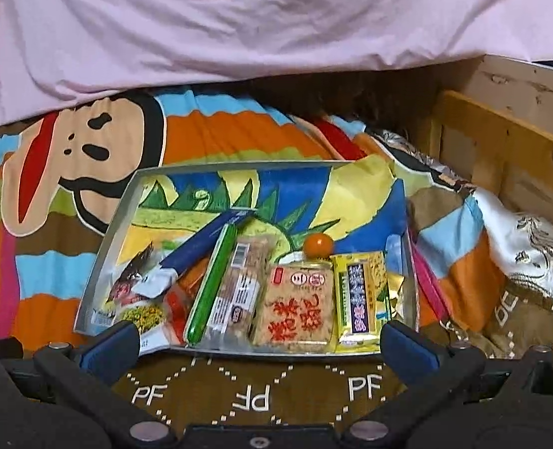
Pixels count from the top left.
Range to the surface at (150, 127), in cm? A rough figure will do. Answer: Looks like 56 cm.
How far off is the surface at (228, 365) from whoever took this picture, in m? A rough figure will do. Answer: 0.33 m, roughly.
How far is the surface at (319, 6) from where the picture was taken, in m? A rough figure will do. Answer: Somewhere near 0.49 m.
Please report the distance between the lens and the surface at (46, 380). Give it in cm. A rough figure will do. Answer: Depth: 7 cm.
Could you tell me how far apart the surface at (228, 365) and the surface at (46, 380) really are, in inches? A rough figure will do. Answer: Best guess: 11 in.
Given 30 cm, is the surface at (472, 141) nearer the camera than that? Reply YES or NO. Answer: NO.
